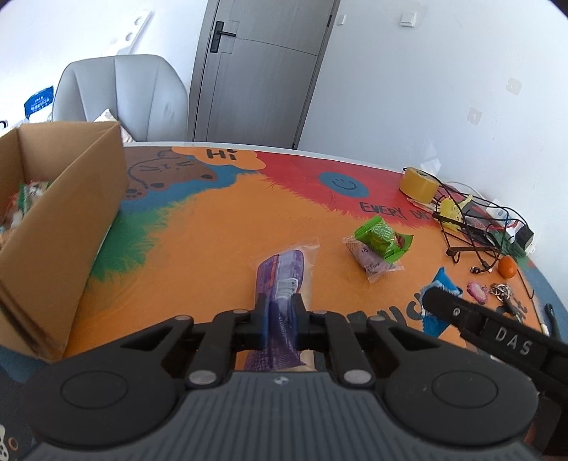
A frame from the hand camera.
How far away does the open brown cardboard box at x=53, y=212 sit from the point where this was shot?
approximately 109 millimeters
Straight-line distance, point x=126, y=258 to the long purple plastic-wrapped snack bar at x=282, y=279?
approximately 156 millimeters
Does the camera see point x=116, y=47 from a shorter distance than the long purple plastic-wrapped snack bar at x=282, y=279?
no
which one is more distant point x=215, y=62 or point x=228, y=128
point x=228, y=128
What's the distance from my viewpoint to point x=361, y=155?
approximately 1269 millimeters
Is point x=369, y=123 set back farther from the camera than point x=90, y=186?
yes
